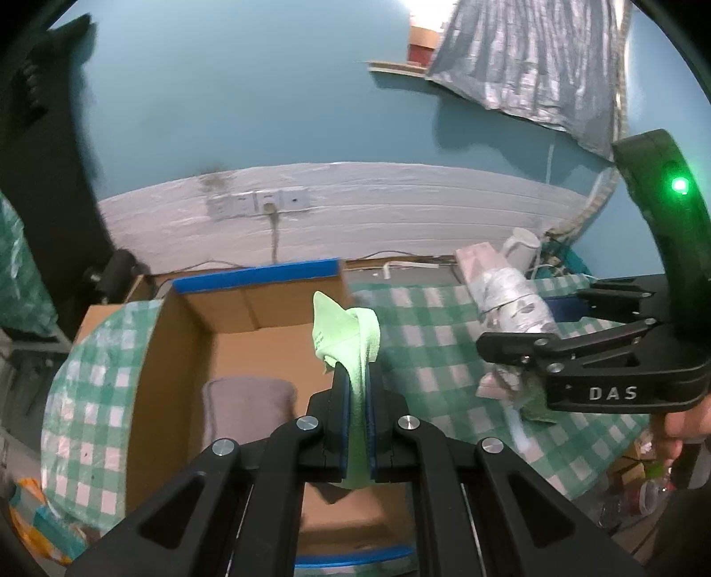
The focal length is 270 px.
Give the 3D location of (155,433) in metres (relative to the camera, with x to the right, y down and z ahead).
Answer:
(-0.199, 0.135, 0.195)

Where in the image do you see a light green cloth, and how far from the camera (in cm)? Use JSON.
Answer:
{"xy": [347, 333], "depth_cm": 13.2}

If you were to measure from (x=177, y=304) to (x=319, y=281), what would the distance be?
0.192m

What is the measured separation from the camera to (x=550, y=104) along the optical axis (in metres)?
0.514

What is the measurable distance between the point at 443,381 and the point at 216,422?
0.284m

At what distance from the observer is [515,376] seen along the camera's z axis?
132mm

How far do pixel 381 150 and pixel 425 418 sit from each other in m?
0.740

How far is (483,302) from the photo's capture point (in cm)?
16.1

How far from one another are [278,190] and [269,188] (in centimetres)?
2.8

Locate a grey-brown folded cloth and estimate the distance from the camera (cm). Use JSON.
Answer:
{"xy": [249, 409], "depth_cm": 26.5}

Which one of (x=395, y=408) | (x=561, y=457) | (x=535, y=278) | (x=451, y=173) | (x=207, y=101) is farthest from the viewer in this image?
(x=535, y=278)

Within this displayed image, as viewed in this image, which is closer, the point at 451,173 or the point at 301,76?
the point at 301,76

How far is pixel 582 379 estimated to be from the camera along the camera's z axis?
0.072m

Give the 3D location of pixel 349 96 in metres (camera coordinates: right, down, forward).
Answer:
(-0.011, -0.558, 0.603)

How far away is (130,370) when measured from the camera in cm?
31.3

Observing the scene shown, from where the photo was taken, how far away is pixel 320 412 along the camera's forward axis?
0.087 m

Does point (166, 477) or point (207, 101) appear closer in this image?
point (166, 477)

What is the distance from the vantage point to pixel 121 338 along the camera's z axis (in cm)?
33.8

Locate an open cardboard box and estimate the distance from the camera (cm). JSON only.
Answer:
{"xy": [249, 275], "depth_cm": 31.2}

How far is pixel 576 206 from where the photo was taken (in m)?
0.924
